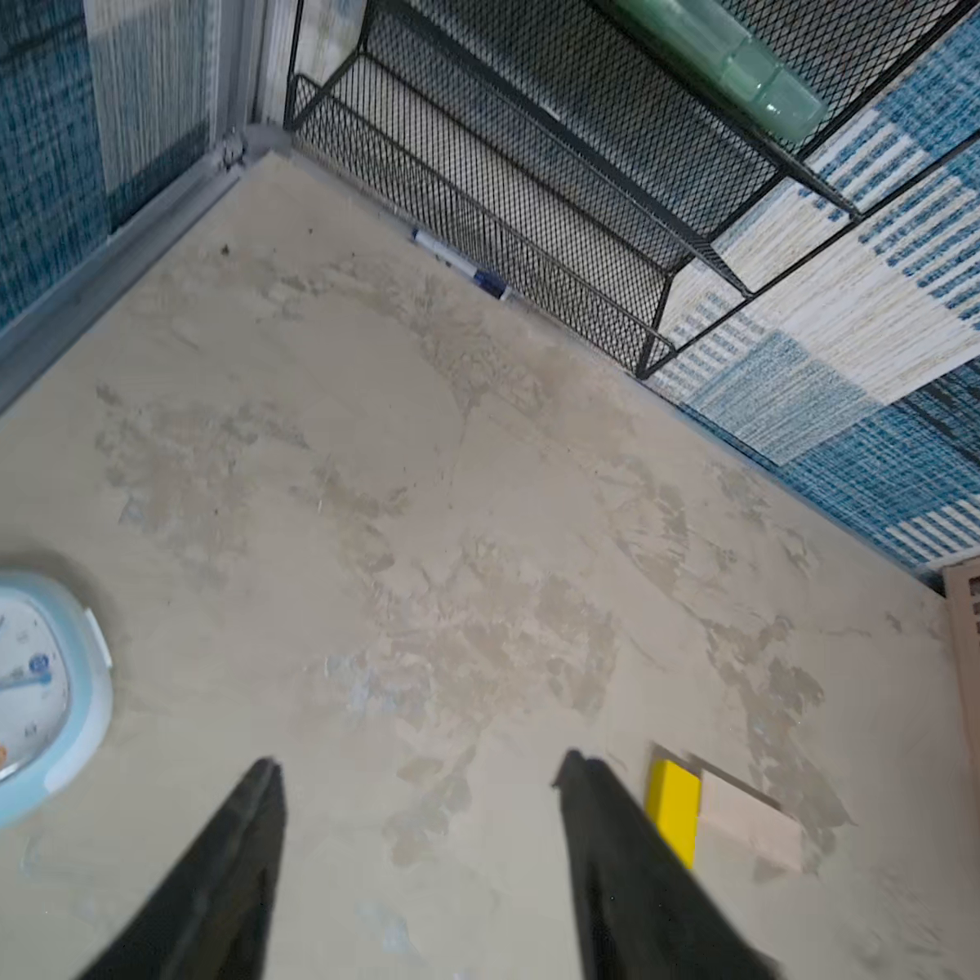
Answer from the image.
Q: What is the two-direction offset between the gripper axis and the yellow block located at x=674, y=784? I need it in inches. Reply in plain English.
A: The in-plane displacement from the gripper axis to the yellow block located at x=674, y=784 amounts to 6.3 inches right and 10.0 inches down.
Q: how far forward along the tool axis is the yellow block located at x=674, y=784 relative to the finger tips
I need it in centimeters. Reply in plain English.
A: The approach depth from the fingertips to the yellow block located at x=674, y=784 is about 18.2 centimeters.
